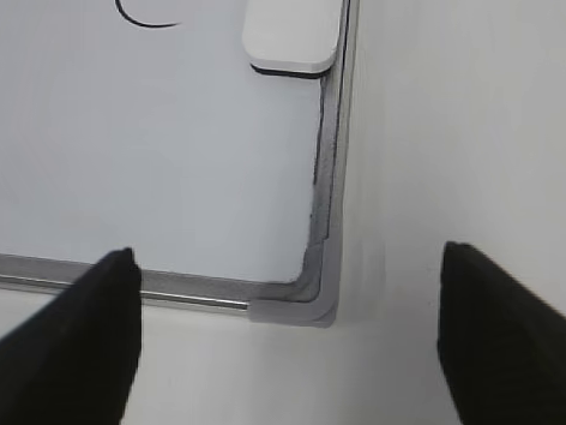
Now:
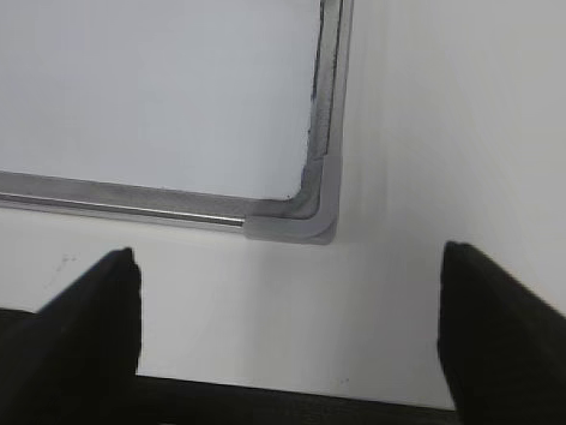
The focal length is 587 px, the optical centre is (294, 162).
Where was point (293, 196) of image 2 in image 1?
[295, 279]
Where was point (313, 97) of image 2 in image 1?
[314, 184]
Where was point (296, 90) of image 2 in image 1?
[298, 177]
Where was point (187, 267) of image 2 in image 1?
[193, 349]
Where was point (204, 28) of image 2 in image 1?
[213, 119]
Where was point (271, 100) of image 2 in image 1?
[275, 186]
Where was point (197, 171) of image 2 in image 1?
[204, 255]
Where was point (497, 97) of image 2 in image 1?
[488, 183]
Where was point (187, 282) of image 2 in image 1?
[193, 365]
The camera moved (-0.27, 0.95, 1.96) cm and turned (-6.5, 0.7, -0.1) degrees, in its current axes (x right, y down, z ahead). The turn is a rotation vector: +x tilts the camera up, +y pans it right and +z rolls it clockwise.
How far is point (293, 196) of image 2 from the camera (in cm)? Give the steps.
Same point in image 1: (295, 279)
Lens distortion: small
With the camera's turn undone = (295, 279) rotated by (6.5, -0.7, 0.1) degrees = (288, 211)
Disparity in y = 211 − 196 = 15 px
Pixels from centre = 211 − 162 = 49 px
Depth = (focal length × move down − pixels from centre × move ahead) ÷ disparity = (587 × 0.95 − 49 × 1.96) ÷ 15 = (557.65 − 96.04) ÷ 15 = 461.61 ÷ 15 = 30.8 cm
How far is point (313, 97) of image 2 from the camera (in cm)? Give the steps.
Same point in image 1: (314, 184)
Lens distortion: small
With the camera's turn undone = (314, 184) rotated by (6.5, -0.7, 0.1) degrees = (307, 117)
Disparity in y = 117 − 97 = 20 px
Pixels from centre = 117 − 162 = -45 px
Depth = (focal length × move down − pixels from centre × move ahead) ÷ disparity = (587 × 0.95 − (-45) × 1.96) ÷ 20 = (557.65 − (-88.2)) ÷ 20 = 645.85 ÷ 20 = 32.3 cm
